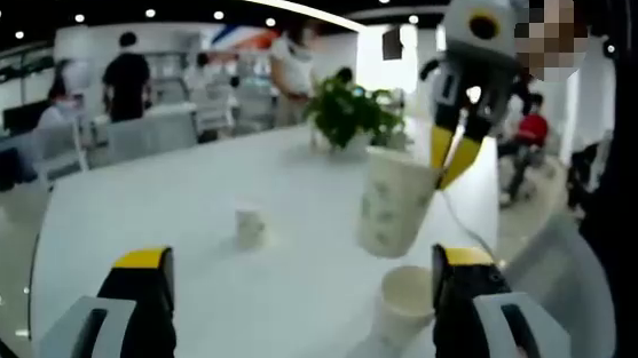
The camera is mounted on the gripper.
Counting pixel rows from the top of the image, which of the potted plant or the white paper cup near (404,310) has the lower row index?

The potted plant

Which would a tape measure from the camera show a smaller reading for, the white paper cup or the potted plant?

The white paper cup

If the screen darkens row by row starting at the top, which of the white paper cup or the potted plant goes dark first?

The potted plant

